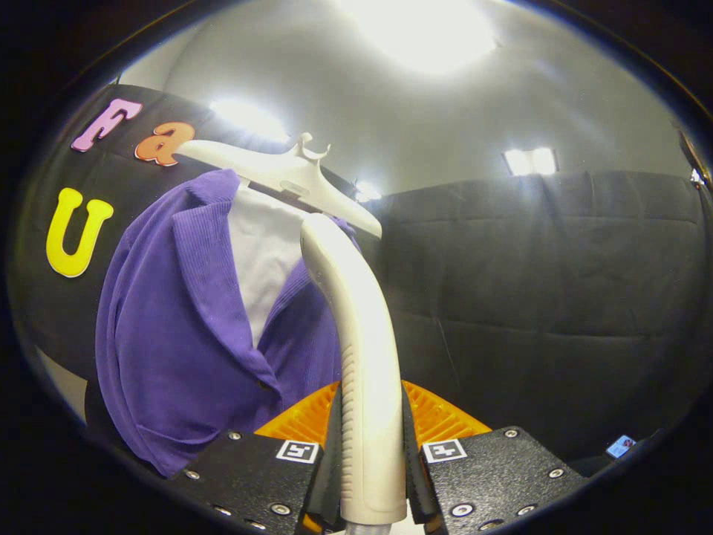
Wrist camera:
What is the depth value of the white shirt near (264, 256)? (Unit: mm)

287mm.

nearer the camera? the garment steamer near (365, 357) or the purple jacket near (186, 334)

The garment steamer.

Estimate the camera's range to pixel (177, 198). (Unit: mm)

215mm.

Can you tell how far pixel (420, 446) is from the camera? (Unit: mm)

60mm.

